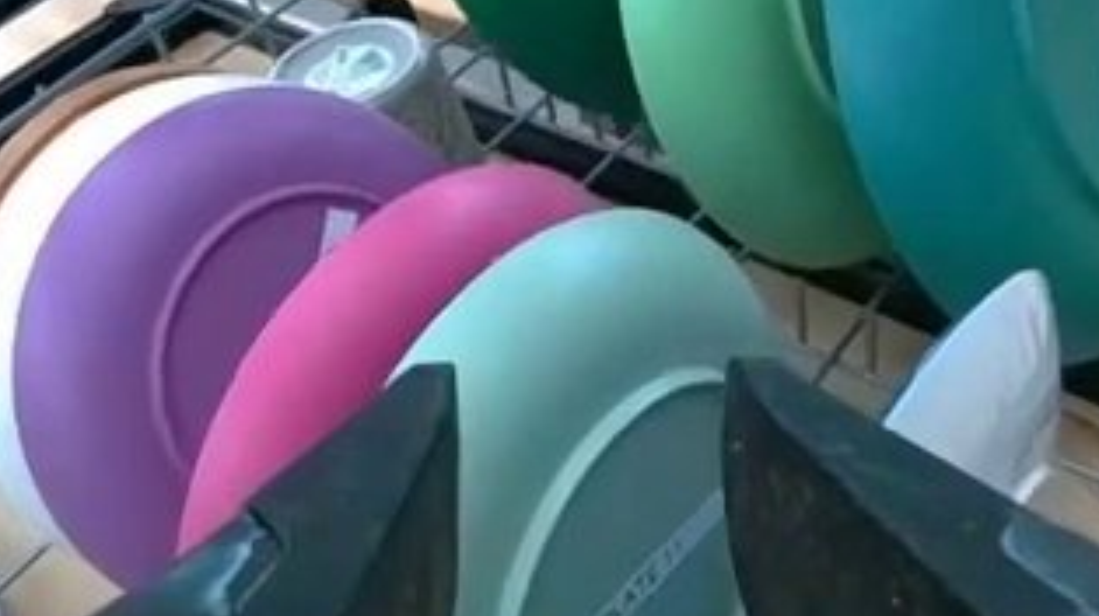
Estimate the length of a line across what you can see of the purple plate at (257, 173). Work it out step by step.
True size: about 16.1 cm
Edge pixels: (42, 493), (319, 93)
Size in pixels = sqrt((319 - 42)^2 + (493 - 93)^2) = 487 px
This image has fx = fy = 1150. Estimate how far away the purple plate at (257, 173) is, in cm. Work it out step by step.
Distance = focal length * true size / size in pixels = 1150 * 16.1 / 487 = 38.0 cm
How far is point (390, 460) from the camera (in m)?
0.081
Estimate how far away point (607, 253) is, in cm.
29.2
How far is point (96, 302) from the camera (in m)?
0.361
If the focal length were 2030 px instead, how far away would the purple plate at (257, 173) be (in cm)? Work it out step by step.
Distance = focal length * true size / size in pixels = 2030 * 16.1 / 487 = 67.1 cm
